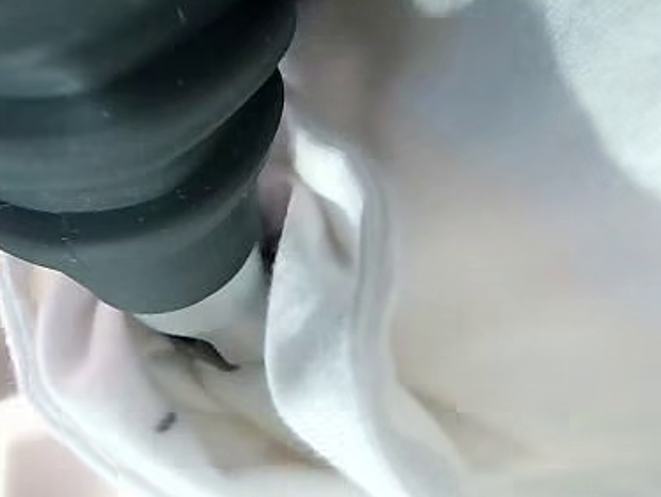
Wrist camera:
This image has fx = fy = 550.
**From where this photo was taken, how far away is the spot at (171, 415)?**
approx. 9.0 cm

**Estimate depth: the spot at (170, 13).**
approx. 5.2 cm

**Distance of the spot at (319, 399) from camera < 15 cm? Yes or no?**
yes

**Depth estimate for the spot at (309, 265), please.**
approx. 7.5 cm

**The spot at (89, 217) is how far from the camera?**
approx. 6.2 cm

**Please estimate how far the spot at (319, 399) lies from the spot at (171, 415).**
approx. 3.1 cm

**From the camera, how far is the spot at (4, 134)?**
approx. 5.4 cm

